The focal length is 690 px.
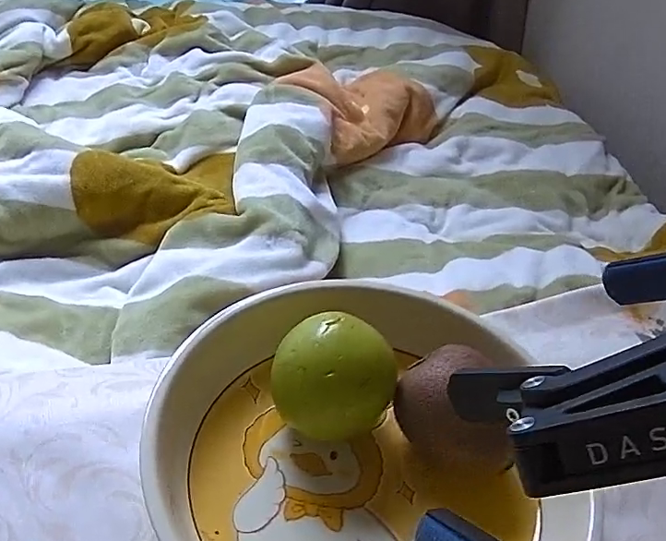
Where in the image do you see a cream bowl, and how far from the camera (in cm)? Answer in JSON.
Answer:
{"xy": [166, 447], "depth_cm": 25.6}

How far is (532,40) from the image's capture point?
4.334 ft

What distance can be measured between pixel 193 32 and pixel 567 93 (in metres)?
0.709

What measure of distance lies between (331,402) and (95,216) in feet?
1.426

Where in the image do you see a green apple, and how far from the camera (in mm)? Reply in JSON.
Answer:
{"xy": [334, 376], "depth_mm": 273}

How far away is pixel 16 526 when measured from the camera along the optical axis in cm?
24.0

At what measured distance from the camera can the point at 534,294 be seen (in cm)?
62.8

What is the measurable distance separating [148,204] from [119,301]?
11.0 centimetres

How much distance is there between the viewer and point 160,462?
0.246m

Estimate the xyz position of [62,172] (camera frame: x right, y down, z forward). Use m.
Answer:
(-0.259, -0.101, 0.630)

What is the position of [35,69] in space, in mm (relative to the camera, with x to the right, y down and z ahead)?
(-404, -295, 879)

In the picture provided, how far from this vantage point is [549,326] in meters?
0.407

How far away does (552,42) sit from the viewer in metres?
1.261

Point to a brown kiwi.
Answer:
(443,414)

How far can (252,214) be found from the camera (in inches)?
23.26

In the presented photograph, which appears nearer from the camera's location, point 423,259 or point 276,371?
point 276,371

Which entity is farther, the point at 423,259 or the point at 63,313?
the point at 423,259

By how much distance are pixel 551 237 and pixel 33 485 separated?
0.626 metres

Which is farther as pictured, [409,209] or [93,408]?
[409,209]

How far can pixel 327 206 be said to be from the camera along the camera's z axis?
72.0 cm
